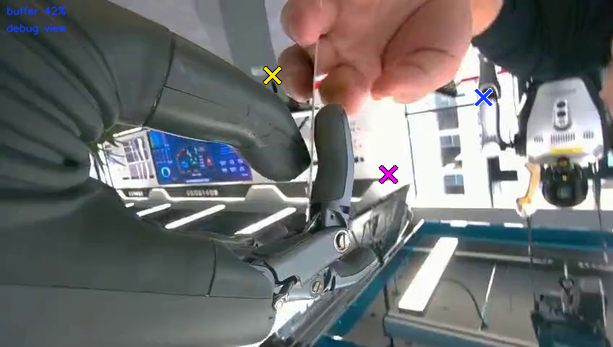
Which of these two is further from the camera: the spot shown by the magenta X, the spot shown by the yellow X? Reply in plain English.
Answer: It would be the spot shown by the magenta X.
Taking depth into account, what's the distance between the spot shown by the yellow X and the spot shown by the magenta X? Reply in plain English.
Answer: About 374 cm apart.
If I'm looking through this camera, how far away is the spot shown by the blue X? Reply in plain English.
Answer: Close to 160 cm.
